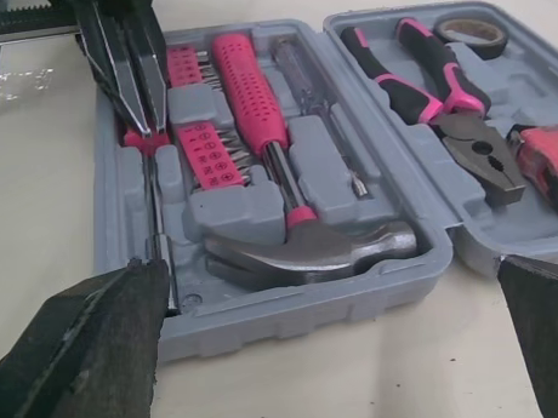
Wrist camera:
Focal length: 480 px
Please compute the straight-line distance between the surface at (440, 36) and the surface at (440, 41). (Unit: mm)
About 4 millimeters.

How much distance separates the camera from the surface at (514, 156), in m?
Roughly 0.216 meters from the viewpoint.

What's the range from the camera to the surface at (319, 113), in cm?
23.9 centimeters, roughly.

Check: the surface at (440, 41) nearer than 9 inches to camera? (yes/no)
no

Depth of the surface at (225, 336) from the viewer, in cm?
Estimated at 14.6 centimeters.

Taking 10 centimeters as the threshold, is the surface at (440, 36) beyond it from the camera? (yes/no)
yes

